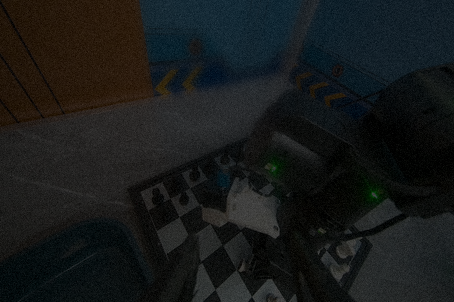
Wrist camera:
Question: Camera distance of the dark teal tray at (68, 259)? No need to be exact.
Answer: Approx. 22 cm.

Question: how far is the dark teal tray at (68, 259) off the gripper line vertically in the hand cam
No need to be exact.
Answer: 13 cm down.

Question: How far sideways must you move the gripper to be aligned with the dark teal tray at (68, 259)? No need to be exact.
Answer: 22 cm to the left.

